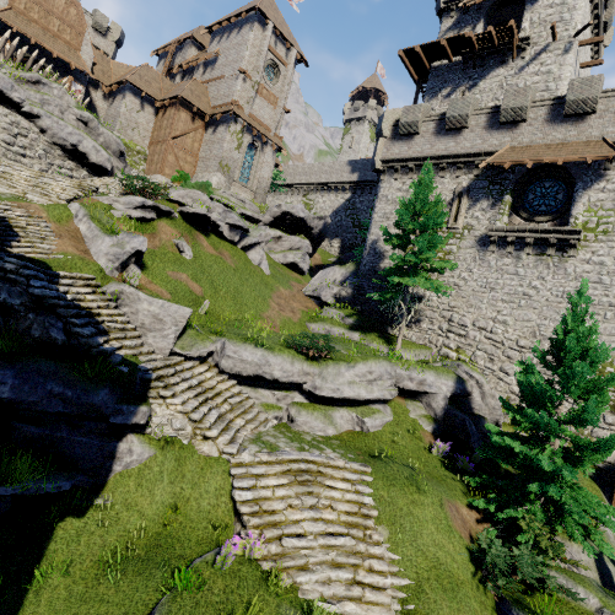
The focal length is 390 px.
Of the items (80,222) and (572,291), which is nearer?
(80,222)

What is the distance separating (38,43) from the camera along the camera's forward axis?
2515 centimetres

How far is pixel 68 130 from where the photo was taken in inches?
802

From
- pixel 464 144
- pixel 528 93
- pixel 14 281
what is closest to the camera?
pixel 14 281

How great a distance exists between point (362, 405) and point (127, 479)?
8697 mm

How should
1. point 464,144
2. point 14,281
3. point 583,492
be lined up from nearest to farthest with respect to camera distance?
1. point 14,281
2. point 583,492
3. point 464,144

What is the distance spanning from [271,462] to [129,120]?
31.1m

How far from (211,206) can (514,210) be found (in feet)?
55.9

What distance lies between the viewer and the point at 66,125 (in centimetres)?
2033

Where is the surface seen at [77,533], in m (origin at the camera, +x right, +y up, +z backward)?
(-4.97, -4.86, -8.45)

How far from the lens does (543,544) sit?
10829 mm

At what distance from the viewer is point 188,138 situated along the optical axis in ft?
106

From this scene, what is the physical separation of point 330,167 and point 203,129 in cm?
1695

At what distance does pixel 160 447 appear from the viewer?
10.2 metres

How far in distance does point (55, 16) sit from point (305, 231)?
23.2m

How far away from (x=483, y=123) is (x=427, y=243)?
357 inches

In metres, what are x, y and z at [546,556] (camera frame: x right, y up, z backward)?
(6.44, -6.71, -10.98)

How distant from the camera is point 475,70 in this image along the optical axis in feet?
97.2

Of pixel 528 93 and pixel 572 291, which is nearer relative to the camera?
pixel 572 291

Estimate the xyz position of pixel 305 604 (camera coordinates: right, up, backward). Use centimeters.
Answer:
(-6, -599, -809)

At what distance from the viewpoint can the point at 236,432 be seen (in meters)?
12.1

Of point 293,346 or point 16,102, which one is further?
point 16,102

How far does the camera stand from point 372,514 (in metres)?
10.7
